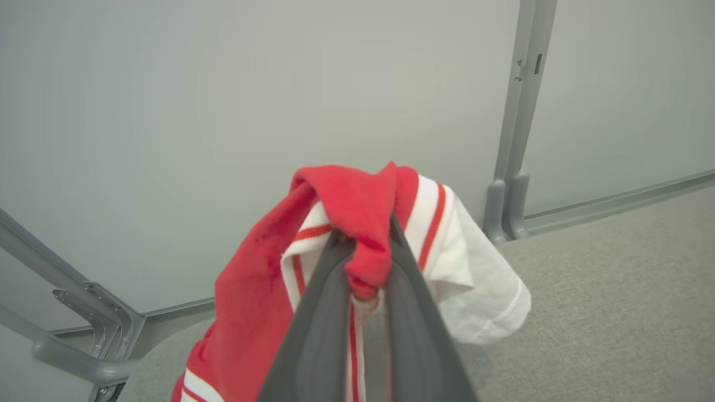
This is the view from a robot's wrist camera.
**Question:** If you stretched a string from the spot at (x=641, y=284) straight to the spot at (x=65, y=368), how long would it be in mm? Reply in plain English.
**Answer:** Going straight from the spot at (x=641, y=284) to the spot at (x=65, y=368) covers 879 mm.

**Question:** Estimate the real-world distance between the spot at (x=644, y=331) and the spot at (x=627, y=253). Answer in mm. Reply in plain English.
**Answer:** As the crow flies, the spot at (x=644, y=331) to the spot at (x=627, y=253) is 89 mm.

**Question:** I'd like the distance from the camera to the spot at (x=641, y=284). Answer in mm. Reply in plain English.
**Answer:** In this image, the depth of the spot at (x=641, y=284) is roughly 254 mm.

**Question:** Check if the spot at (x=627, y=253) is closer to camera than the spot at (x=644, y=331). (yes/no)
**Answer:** No.

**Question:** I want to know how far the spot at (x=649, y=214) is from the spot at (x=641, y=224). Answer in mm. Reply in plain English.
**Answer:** Going straight from the spot at (x=649, y=214) to the spot at (x=641, y=224) covers 25 mm.

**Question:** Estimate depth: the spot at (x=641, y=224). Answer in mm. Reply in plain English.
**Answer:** The z-distance from the camera to the spot at (x=641, y=224) is 304 mm.

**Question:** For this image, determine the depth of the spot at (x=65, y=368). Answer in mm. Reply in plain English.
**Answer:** The camera is separated from the spot at (x=65, y=368) by 462 mm.

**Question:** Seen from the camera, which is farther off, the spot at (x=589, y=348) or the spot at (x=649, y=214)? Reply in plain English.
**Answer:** Ranking the spot at (x=589, y=348) and the spot at (x=649, y=214) by depth, the farther comes out as the spot at (x=649, y=214).

